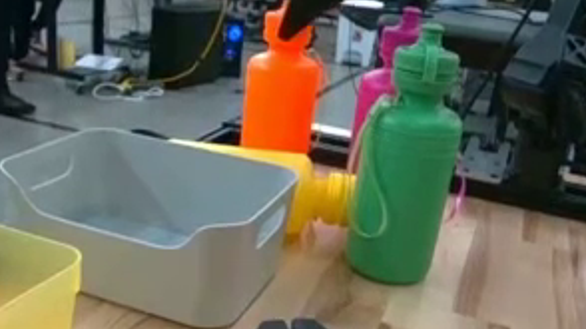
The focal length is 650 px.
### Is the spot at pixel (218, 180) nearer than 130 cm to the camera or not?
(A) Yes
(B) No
(A) Yes

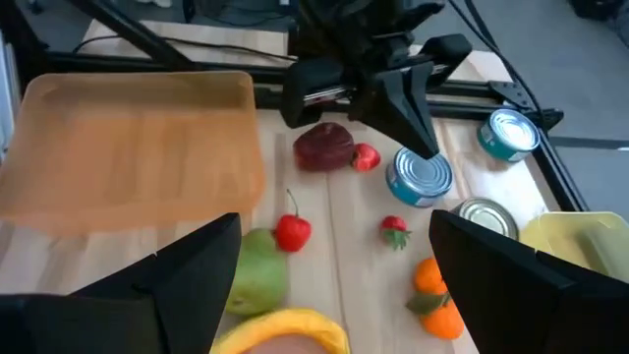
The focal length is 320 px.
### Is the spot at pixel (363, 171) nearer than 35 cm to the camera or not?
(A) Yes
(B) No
(B) No

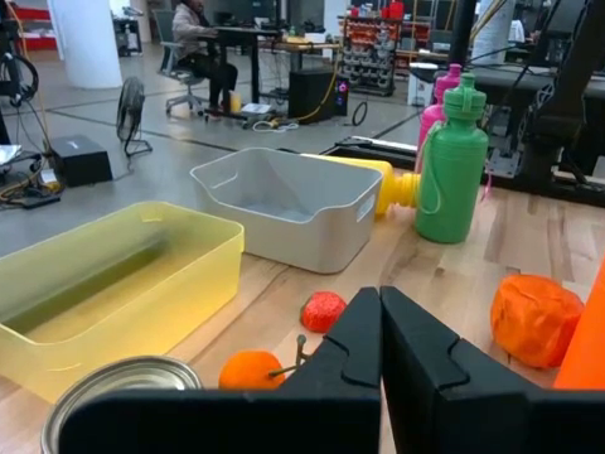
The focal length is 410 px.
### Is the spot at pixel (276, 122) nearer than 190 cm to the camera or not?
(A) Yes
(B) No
(B) No

